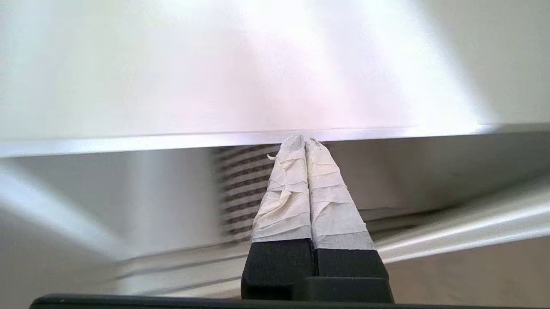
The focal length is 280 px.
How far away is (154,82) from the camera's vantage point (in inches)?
6.88

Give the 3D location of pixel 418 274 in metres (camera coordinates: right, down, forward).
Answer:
(0.386, 0.311, 0.743)

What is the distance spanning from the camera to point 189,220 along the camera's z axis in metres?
0.582

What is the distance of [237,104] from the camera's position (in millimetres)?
185

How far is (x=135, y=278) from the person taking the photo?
1.700ft

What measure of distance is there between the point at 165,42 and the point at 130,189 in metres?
0.405

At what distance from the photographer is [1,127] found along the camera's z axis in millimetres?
144

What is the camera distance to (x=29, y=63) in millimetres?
158

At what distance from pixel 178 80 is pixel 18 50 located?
3.46 inches

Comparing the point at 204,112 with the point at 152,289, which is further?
the point at 152,289

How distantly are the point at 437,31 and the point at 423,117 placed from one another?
4.40 inches

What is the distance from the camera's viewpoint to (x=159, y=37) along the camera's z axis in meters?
0.187

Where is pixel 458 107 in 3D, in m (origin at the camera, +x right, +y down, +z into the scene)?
(0.165, -0.047, 0.248)

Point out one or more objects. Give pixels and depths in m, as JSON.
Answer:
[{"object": "white shelf", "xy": [172, 85], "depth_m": 0.177}]

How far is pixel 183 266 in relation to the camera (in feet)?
1.799

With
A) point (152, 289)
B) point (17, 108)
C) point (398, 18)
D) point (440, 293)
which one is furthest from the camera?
point (440, 293)

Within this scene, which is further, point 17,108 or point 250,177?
point 250,177

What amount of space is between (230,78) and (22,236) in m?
0.209
